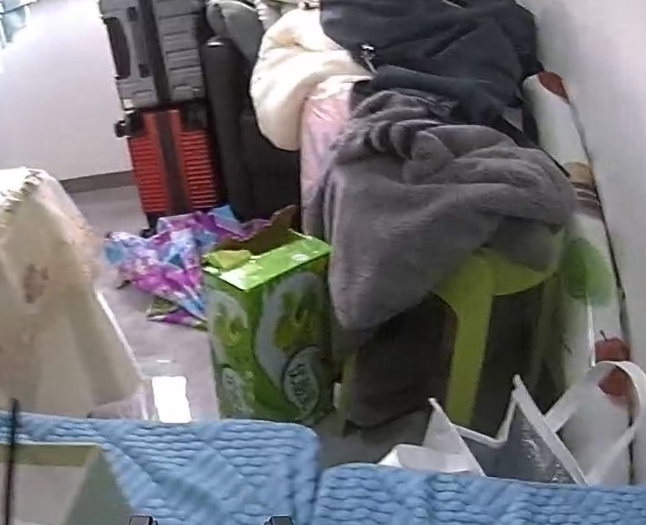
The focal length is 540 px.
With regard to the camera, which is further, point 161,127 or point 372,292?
point 161,127

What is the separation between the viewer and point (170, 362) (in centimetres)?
111.9

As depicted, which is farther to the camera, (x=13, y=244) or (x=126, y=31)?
(x=126, y=31)

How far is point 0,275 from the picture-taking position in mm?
575

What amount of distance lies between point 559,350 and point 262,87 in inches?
31.95

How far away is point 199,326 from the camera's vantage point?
1220 millimetres

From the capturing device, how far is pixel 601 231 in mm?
726

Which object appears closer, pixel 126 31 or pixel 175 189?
pixel 126 31

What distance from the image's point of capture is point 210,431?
1.314 ft

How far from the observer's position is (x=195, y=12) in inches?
52.40

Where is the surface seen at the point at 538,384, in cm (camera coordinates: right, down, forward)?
(35.7, 17.6, 81.3)

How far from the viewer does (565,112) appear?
0.812m

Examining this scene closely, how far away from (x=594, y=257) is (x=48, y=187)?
2.609ft

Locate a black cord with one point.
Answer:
(9, 501)

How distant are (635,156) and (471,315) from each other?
0.349m

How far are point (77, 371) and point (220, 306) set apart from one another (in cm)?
25.2

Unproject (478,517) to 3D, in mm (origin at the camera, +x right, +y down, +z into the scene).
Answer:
(115, 166, 331)

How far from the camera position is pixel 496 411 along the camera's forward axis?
697 millimetres
